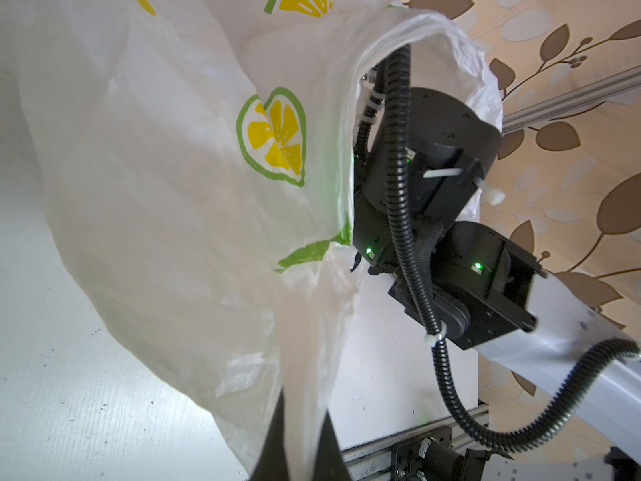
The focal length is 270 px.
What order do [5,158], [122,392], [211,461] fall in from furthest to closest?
[211,461] → [122,392] → [5,158]

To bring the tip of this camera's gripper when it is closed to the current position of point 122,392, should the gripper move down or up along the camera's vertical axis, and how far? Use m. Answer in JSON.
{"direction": "down", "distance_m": 0.080}

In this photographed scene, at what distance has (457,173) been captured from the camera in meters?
0.151

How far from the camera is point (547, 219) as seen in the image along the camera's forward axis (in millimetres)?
715

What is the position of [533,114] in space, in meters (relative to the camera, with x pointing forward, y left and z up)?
(0.756, -0.569, 0.317)

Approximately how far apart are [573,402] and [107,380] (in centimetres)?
34.5

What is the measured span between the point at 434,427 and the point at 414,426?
7.0 cm

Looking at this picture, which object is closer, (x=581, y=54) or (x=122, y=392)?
(x=122, y=392)

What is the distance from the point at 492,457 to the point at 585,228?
550 mm

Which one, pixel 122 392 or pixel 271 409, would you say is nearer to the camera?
pixel 271 409

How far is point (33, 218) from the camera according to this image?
0.669 feet

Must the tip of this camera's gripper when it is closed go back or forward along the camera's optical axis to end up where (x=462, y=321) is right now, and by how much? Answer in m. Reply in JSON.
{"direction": "forward", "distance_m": 0.088}

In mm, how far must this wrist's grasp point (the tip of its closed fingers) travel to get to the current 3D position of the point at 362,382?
384

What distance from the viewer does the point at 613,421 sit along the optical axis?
7.17 inches

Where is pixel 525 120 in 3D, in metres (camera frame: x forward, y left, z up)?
(0.773, -0.560, 0.309)

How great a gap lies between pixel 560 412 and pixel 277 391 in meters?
0.166

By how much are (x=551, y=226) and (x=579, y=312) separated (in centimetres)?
65.5

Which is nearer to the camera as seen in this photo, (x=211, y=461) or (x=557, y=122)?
(x=211, y=461)

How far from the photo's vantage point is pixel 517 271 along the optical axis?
204mm

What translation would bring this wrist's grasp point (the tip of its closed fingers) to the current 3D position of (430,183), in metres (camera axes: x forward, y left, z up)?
(0.066, -0.070, 0.082)

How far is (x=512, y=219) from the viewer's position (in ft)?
2.535

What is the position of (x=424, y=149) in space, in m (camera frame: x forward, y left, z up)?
(0.145, -0.055, 0.045)

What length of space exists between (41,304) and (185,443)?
18.2 centimetres

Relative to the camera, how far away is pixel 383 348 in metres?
0.473

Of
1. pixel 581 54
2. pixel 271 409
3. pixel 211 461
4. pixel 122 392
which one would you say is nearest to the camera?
pixel 271 409

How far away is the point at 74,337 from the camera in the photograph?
8.50 inches

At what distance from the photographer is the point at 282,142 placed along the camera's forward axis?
0.417 feet
